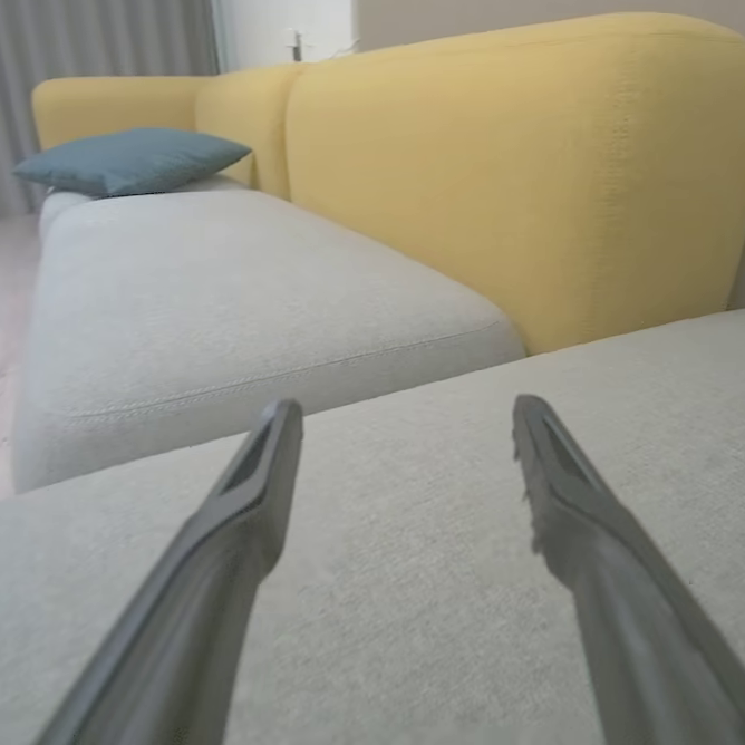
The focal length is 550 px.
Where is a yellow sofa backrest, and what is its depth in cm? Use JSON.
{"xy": [540, 152], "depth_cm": 65.2}
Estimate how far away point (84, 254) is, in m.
0.840
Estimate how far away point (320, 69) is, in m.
1.278
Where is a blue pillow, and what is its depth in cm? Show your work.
Position in the image: (143, 161)
Edge pixels: (15, 173), (250, 150)
Apparent size = √((250 − 15)² + (173 − 150)²) = 236 px
Physical size ≈ 65.5 cm
Depth = focal length × physical size / apparent size = 550 × 65.5 / 236 = 152.6 cm
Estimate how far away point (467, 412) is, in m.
0.383
